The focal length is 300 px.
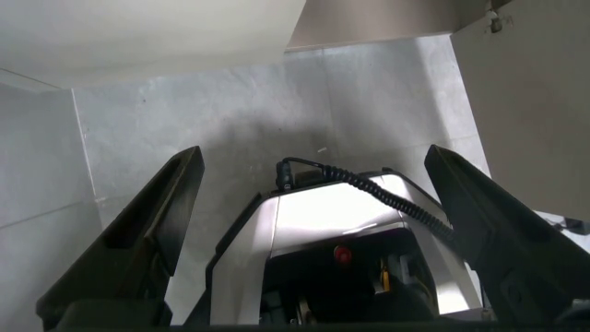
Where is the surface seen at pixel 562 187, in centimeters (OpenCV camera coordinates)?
(44.1, 3.0, 48.3)

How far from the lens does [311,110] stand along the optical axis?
67.8 centimetres

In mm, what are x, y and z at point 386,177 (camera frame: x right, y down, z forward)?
(150, 13, 487)

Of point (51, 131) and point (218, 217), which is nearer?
point (51, 131)

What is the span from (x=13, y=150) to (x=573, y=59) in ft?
2.637

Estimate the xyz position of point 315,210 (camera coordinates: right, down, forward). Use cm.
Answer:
(3.4, 6.6, 48.1)

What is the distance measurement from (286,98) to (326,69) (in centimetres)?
11.0

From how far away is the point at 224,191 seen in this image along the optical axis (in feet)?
2.245

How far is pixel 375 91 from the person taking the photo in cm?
69.3

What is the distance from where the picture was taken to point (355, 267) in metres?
0.527

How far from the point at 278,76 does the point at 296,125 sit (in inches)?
4.53

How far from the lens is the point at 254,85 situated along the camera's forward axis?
64.6 centimetres

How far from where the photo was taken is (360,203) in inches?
19.20

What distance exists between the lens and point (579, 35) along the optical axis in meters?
0.397

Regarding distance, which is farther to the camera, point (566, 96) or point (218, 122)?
point (218, 122)

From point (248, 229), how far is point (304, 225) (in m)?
0.090

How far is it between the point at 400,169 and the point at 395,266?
29.6cm

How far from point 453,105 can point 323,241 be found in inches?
20.09

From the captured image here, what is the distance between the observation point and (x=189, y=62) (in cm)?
51.8

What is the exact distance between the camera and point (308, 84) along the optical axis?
2.175ft
